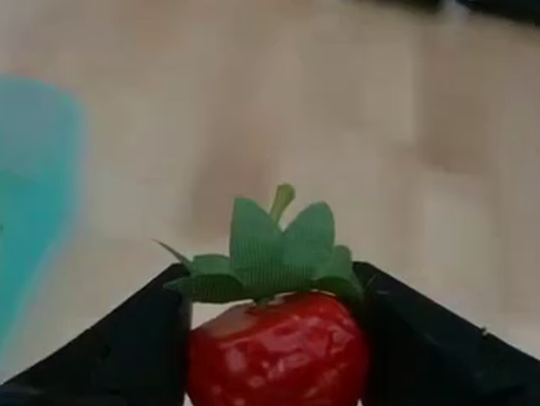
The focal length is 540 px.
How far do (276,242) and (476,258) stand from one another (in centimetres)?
26.4

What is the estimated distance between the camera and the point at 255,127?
37.5cm

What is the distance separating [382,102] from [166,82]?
0.537ft

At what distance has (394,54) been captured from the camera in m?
0.461

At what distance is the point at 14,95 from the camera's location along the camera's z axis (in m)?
0.293

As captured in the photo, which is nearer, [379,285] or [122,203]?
[379,285]

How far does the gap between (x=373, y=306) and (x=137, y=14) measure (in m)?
0.406

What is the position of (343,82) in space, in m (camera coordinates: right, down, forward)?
(0.056, -0.094, 0.424)

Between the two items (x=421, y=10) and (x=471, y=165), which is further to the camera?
(x=421, y=10)

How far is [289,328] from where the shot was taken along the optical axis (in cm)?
8.8

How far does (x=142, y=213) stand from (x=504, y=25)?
0.399 metres

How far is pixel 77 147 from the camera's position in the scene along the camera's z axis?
1.074 feet

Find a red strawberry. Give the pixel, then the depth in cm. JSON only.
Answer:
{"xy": [278, 375], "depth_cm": 8.5}

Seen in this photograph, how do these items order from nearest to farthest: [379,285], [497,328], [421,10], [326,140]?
1. [379,285]
2. [497,328]
3. [326,140]
4. [421,10]

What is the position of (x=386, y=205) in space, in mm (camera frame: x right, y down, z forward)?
(73, 2, 351)

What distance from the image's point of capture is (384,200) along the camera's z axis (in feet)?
1.161

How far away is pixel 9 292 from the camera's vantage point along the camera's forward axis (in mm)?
261

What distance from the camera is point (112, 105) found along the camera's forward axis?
0.362 m
